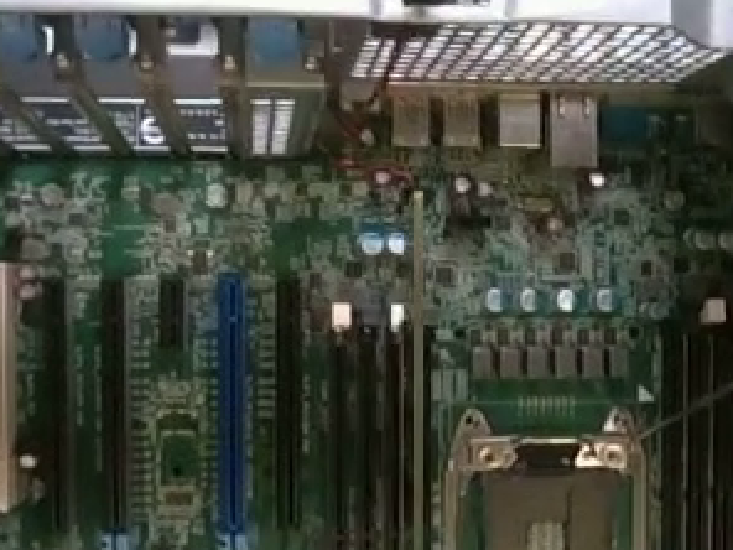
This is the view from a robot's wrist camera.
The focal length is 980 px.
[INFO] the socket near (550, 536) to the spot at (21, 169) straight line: 0.233 metres
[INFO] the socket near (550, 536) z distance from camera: 0.357 metres
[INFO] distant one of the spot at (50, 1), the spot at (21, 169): The spot at (21, 169)
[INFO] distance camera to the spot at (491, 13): 0.211 metres
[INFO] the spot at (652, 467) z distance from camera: 0.364 metres
